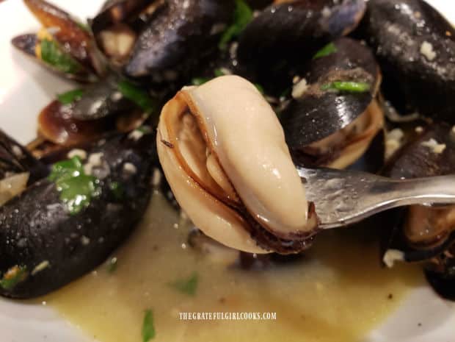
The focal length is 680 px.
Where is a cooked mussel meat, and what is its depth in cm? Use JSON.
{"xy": [233, 168], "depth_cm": 16.1}
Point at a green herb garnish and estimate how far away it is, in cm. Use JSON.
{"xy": [74, 184], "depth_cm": 20.6}
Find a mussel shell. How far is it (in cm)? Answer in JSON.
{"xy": [331, 104], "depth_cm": 19.6}
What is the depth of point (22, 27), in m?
0.25
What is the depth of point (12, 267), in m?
0.19
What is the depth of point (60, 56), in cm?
23.5
